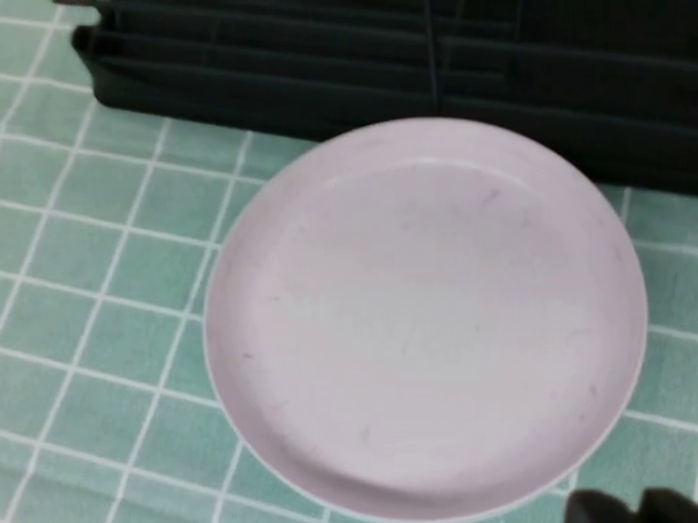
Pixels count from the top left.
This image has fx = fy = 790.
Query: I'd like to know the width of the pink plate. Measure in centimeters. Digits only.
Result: 19.7
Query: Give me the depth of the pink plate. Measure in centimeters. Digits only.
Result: 37.5
